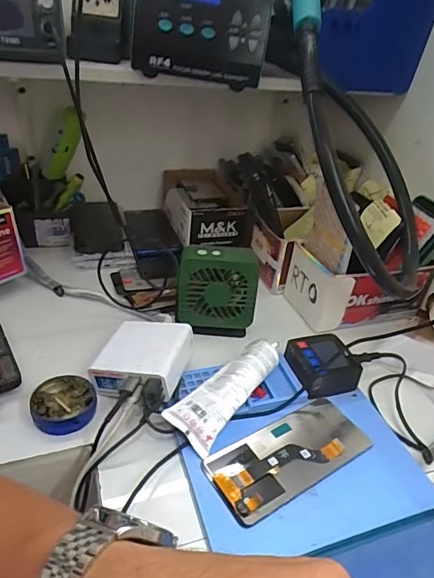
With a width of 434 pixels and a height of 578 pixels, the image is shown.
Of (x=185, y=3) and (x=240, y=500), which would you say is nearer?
(x=240, y=500)

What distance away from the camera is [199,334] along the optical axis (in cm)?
56.1

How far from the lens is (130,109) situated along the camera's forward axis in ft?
1.999

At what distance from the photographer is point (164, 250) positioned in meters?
0.675

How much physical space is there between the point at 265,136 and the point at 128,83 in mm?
387

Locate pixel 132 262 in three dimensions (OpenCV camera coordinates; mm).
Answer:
(-128, -40, 662)

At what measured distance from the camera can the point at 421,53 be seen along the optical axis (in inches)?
24.60

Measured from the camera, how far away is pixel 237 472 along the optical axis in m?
0.392

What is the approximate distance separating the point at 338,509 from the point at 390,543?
0.045 metres

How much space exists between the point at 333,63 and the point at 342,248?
246mm

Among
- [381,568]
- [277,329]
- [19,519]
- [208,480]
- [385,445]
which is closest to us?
[19,519]

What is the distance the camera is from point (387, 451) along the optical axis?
0.438m

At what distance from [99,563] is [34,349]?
0.360 m

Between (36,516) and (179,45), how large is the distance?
0.496 m

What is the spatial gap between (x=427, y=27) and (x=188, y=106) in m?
0.347

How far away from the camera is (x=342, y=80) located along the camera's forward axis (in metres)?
0.591

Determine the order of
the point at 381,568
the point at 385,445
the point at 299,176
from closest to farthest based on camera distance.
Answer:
1. the point at 381,568
2. the point at 385,445
3. the point at 299,176

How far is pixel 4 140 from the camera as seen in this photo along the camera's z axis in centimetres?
66.2

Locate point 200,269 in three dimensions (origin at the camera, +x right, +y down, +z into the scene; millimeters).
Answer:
(-19, -22, 511)

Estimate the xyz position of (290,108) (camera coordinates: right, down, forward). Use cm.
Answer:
(13.4, -33.2, 80.3)

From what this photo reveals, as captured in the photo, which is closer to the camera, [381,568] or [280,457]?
[381,568]

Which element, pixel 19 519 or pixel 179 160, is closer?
pixel 19 519

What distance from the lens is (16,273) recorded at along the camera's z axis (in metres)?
0.565
